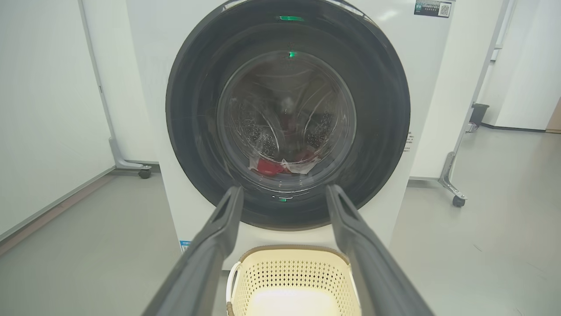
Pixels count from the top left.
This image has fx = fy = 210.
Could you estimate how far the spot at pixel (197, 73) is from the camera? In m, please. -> The spot at pixel (197, 73) appears at a camera distance of 0.403 meters.
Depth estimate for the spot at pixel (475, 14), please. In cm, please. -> From the viewpoint of this photo, the spot at pixel (475, 14) is 80.6 centimeters away.
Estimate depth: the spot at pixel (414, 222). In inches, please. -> The spot at pixel (414, 222) sits 38.1 inches from the camera.
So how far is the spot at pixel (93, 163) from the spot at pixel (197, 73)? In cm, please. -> Measured in 3D, the distance from the spot at pixel (93, 163) to the spot at pixel (197, 73) is 90.9 centimeters.
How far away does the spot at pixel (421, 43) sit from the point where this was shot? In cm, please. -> In this image, the depth of the spot at pixel (421, 43) is roughly 37.8 centimeters.
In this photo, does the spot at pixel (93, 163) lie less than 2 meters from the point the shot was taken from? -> yes
